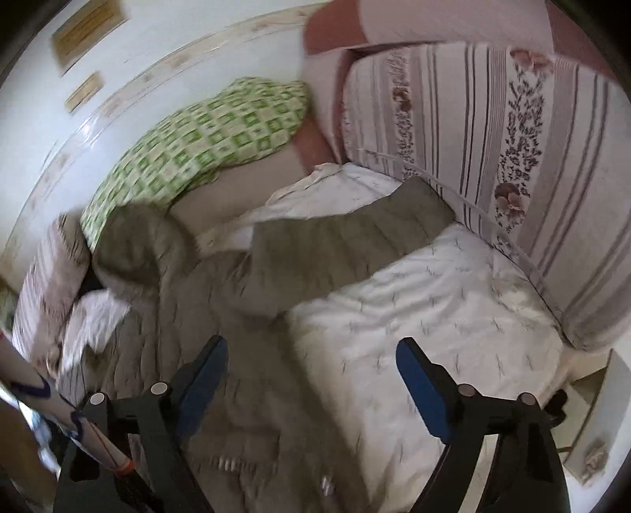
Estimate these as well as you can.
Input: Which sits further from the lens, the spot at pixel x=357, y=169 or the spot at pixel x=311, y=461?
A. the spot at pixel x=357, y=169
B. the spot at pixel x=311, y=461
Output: A
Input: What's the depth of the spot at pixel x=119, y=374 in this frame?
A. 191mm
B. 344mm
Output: B
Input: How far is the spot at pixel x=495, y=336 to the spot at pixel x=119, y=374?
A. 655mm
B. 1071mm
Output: A
